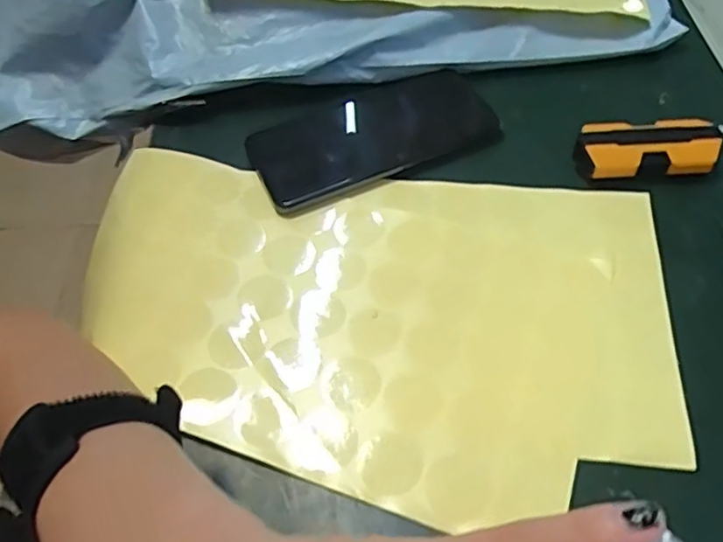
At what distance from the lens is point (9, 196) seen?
1.688m

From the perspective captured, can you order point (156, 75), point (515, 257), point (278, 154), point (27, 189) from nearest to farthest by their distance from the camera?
point (515, 257)
point (278, 154)
point (156, 75)
point (27, 189)

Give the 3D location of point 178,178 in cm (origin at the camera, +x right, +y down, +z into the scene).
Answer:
(-11.9, -6.0, 40.1)

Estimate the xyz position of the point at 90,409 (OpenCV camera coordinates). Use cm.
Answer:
(-9.9, 5.1, 22.7)

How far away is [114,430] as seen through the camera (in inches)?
8.64

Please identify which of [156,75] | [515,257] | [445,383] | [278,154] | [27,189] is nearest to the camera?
[445,383]

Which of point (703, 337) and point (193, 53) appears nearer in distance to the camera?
point (703, 337)

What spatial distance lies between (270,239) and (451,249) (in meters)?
0.106

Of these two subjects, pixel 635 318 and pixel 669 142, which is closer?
pixel 635 318

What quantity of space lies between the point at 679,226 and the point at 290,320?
0.744 ft

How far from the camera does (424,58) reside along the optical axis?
43.7 cm

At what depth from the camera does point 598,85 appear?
0.430 m

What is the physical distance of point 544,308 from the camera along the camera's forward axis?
12.98 inches

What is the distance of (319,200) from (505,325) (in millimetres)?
135

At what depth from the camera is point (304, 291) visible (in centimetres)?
34.6

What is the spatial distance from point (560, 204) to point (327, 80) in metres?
0.182

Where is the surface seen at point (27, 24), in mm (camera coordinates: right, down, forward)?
(-243, -179, 451)

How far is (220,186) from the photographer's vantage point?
39.2cm

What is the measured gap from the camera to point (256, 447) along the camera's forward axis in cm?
28.9

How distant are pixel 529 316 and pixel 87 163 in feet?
5.049

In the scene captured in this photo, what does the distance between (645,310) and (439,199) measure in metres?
0.133

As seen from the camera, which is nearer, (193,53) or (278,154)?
(278,154)

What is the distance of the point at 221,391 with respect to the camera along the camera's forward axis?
31.2 centimetres
